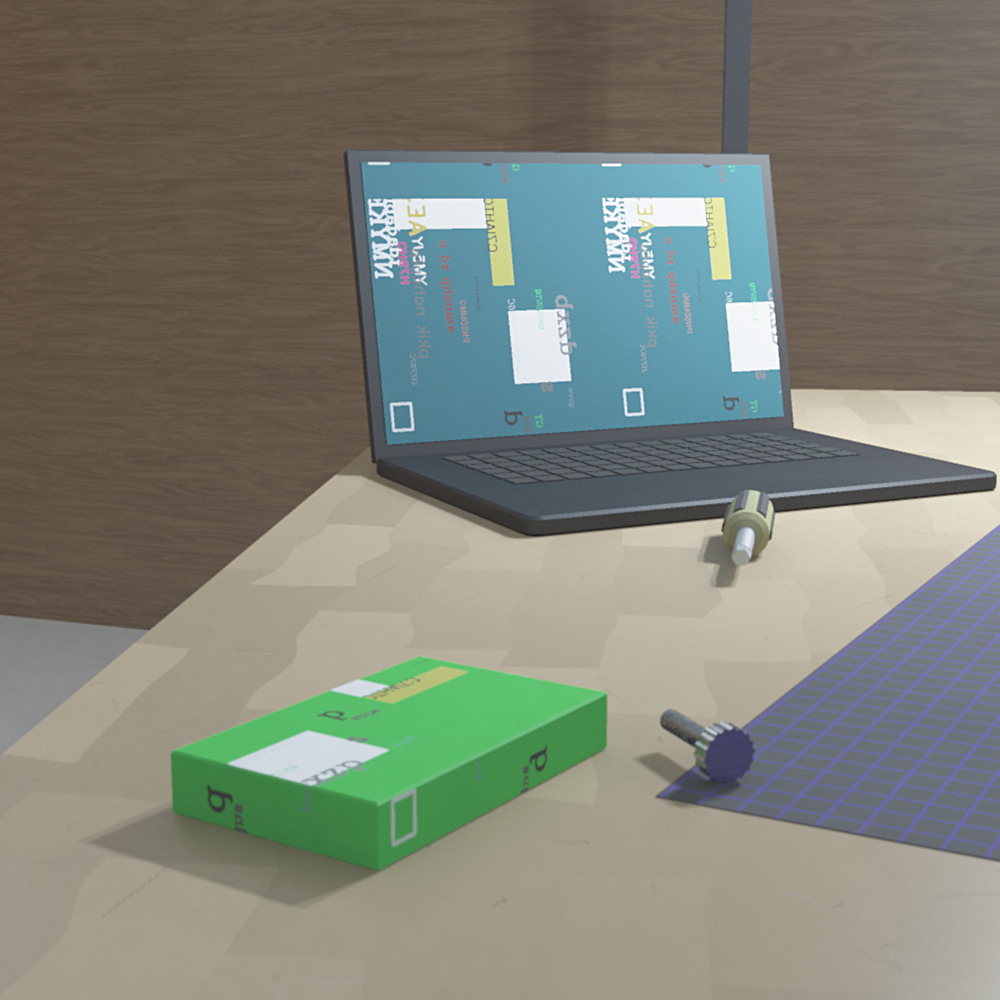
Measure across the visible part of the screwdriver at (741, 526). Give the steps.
Actual span ≈ 2.7 cm
Edges: (722, 523), (772, 533)
Span in pixels = sqrt((772 - 722)^2 + (533 - 523)^2) = 51 px
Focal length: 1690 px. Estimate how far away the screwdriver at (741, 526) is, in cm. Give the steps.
Depth = focal length * actual span / span in pixels = 1690 * 2.7 / 51 = 89.5 cm
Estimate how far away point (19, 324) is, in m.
3.773
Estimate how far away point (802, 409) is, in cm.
147.8
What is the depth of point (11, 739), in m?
3.055
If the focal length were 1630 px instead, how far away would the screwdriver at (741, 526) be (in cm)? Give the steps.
Depth = focal length * actual span / span in pixels = 1630 * 2.7 / 51 = 86.3 cm
